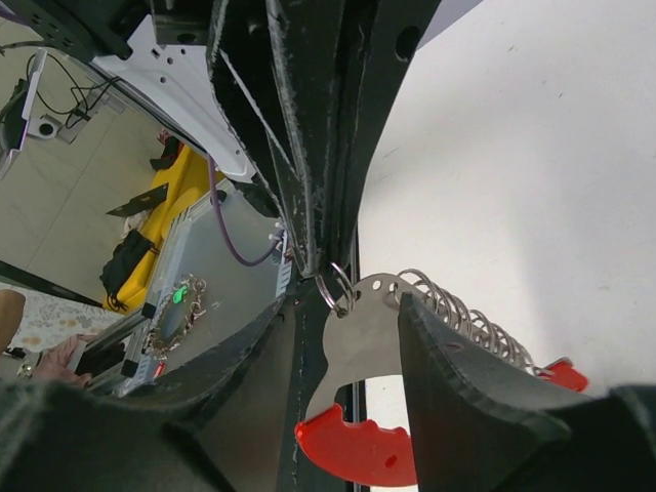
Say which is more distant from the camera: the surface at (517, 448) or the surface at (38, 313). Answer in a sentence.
The surface at (38, 313) is more distant.
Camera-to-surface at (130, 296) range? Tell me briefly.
Approximately 246.5 cm.
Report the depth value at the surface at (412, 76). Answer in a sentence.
It's about 67.3 cm away.
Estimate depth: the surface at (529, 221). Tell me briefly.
Around 39.3 cm.
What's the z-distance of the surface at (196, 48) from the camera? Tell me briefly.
Maybe 46.1 cm.
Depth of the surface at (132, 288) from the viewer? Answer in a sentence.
It's 244.1 cm away.
